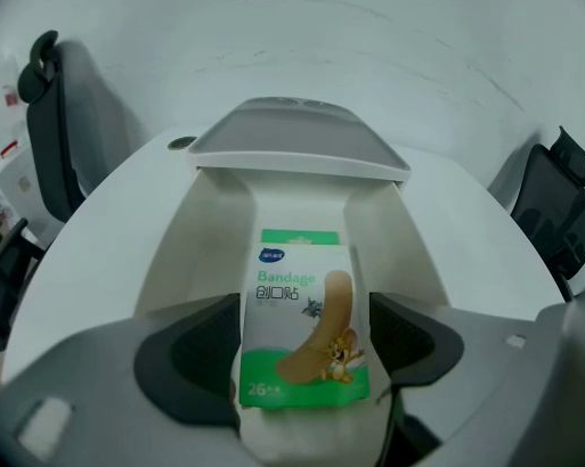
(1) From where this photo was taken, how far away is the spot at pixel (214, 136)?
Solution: 139 mm.
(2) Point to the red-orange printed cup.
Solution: I don't see any red-orange printed cup in this image.
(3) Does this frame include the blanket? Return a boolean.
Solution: False
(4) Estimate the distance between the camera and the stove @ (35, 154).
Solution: This photo doesn't show any stove.
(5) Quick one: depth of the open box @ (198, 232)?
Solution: 129 mm.
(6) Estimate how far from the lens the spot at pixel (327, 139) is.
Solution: 149 mm.
